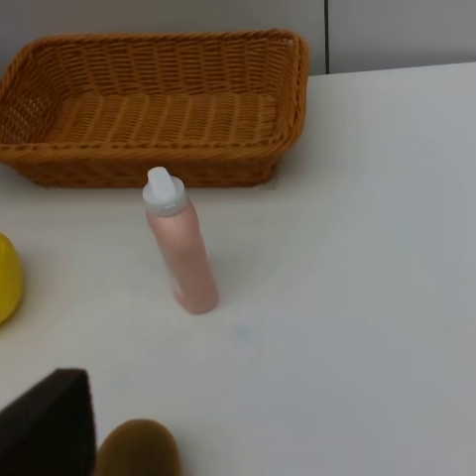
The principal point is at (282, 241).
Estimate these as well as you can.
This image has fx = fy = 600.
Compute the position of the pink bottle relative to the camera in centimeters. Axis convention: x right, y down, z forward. (-6.8, 0.0, 40.3)
